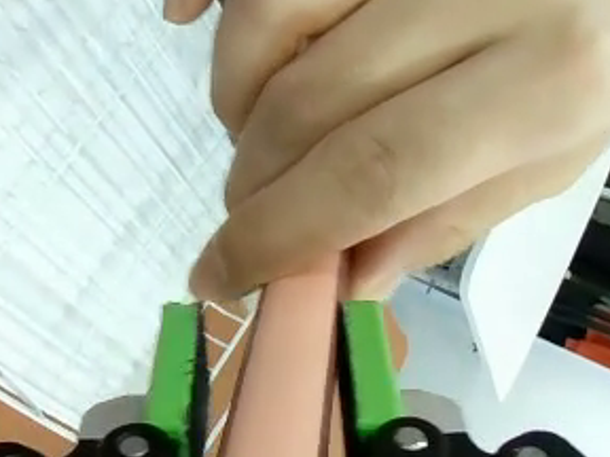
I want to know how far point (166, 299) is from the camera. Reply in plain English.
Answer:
I'd say 63.6cm.
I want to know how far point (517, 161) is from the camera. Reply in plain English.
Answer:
I'd say 16.6cm.
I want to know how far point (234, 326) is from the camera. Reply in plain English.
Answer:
I'd say 71.7cm.
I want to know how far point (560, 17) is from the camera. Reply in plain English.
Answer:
I'd say 16.1cm.
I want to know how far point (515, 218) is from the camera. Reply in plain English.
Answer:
I'd say 123.9cm.
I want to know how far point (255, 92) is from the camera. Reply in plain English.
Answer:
I'd say 18.2cm.
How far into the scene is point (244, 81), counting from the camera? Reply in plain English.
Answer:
Roughly 18.0cm from the viewpoint.
